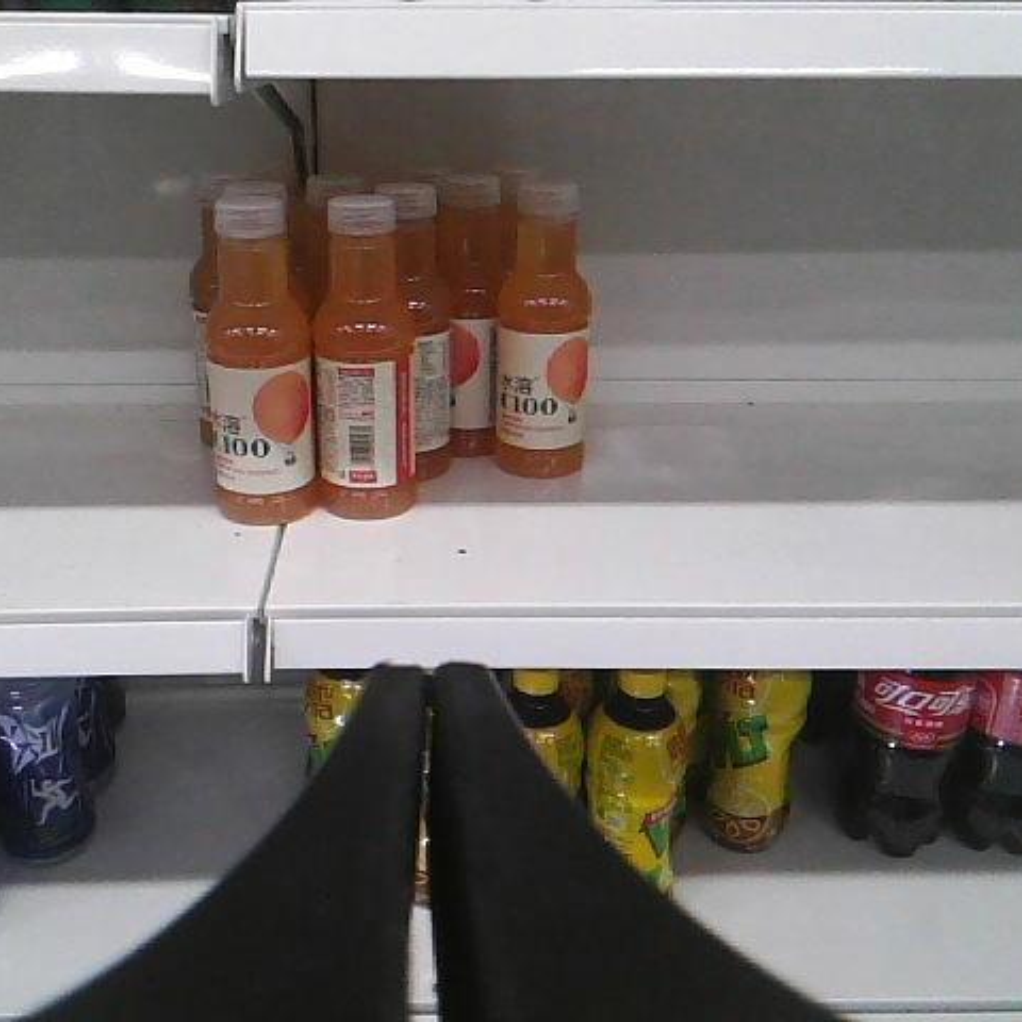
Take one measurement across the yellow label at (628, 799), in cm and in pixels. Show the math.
True size ≈ 5.5 cm
Edge pixels: (591, 796), (675, 804)
Size in pixels = √((675 − 591)² + (804 − 796)²) = 84 px
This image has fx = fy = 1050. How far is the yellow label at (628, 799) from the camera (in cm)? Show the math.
Depth = focal length × true size / size in pixels = 1050 × 5.5 / 84 = 68.8 cm
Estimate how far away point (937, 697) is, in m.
0.750
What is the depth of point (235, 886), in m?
0.074
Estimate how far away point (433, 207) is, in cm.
67.7
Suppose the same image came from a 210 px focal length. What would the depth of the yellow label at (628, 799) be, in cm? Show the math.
Depth = focal length × true size / size in pixels = 210 × 5.5 / 84 = 13.8 cm
